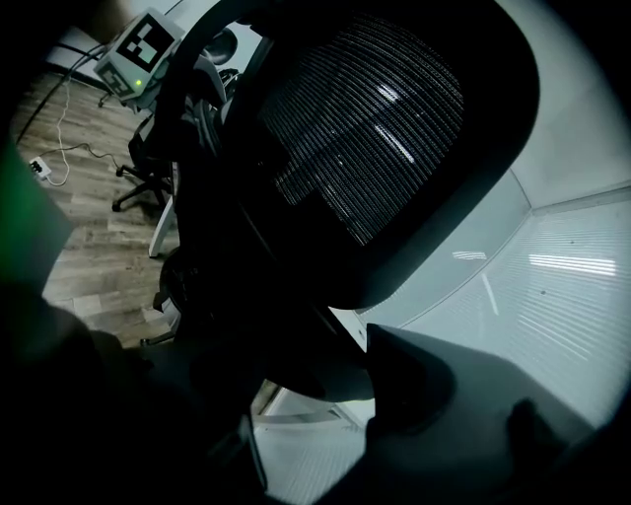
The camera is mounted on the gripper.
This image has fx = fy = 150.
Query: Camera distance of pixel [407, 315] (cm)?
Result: Maybe 80.4 centimeters.
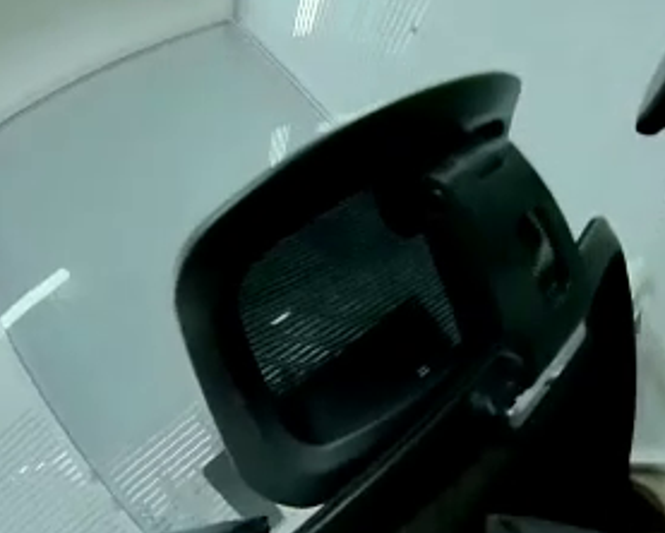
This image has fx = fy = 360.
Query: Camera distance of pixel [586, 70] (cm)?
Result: Maybe 64.2 centimeters.
